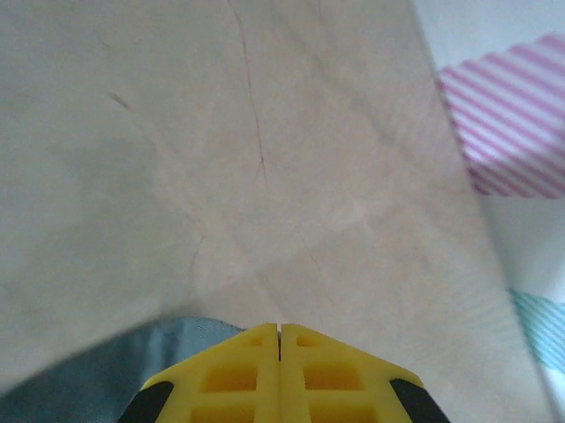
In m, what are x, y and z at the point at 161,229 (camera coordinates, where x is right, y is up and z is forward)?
(-0.049, -0.007, 0.147)

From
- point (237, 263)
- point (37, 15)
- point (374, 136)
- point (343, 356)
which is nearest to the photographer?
point (343, 356)

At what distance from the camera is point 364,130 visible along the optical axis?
0.604 ft

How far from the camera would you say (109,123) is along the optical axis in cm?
13.4

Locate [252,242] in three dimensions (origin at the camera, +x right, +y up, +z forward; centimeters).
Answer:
(-1.2, -1.4, 16.5)

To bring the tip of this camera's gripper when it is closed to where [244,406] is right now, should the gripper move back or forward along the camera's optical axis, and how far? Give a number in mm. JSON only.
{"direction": "back", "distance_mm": 35}

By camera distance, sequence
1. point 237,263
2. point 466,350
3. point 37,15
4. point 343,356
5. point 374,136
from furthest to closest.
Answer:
point 466,350 → point 374,136 → point 237,263 → point 37,15 → point 343,356

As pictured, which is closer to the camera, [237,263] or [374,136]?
[237,263]

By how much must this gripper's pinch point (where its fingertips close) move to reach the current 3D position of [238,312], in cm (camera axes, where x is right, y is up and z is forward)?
(-1.9, -1.3, 7.3)

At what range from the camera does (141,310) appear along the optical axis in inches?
5.81

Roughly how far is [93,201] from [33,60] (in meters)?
0.054

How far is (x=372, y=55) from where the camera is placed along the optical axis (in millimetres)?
181

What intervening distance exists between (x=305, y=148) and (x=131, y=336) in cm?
11.7

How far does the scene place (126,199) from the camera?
140 mm

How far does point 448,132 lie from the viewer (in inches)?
8.25

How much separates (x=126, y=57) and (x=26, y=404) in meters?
0.141

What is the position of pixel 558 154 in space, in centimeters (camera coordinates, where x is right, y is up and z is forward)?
(14.3, 3.0, 17.4)

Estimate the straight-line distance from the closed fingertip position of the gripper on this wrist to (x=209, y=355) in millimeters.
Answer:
25

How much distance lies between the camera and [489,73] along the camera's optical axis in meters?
0.176

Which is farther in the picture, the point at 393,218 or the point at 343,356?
the point at 393,218

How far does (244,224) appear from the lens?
162 millimetres

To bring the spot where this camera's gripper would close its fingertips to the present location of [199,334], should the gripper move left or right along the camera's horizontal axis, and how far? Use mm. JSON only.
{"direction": "left", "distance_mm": 36}

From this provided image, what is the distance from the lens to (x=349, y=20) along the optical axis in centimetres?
17.3

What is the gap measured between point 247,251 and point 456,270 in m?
0.148

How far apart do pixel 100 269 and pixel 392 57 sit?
0.178 metres

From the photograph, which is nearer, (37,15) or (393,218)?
(37,15)

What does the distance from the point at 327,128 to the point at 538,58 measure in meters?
0.099
